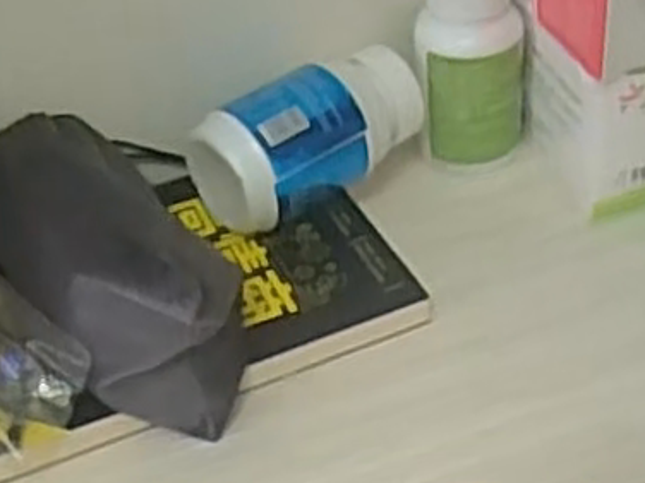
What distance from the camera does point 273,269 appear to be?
54.6 cm

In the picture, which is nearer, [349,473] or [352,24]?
[349,473]

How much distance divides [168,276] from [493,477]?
152mm

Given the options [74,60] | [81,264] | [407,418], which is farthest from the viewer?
[74,60]

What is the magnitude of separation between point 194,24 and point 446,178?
0.15 meters

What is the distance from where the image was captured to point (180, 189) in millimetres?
575

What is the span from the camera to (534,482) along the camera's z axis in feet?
1.53

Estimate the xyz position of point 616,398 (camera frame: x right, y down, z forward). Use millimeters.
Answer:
(123, 66, 499)

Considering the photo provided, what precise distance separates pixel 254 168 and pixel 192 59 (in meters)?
0.09

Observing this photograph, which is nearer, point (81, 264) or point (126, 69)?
point (81, 264)

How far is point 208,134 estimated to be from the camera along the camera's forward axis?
1.758 ft

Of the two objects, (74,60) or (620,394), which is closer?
(620,394)

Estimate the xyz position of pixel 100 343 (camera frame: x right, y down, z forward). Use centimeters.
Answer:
(-8.7, 4.0, 46.2)

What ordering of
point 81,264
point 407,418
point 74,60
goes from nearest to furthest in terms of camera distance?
point 81,264, point 407,418, point 74,60

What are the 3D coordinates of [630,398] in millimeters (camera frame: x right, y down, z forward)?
(129, 66, 498)

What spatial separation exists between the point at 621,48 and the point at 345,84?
126 millimetres

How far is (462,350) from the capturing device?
530 mm

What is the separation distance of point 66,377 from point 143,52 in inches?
7.32

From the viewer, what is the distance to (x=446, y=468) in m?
0.48

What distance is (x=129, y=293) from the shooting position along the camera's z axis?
0.44 meters

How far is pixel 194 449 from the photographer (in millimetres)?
496

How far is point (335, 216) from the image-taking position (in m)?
0.57
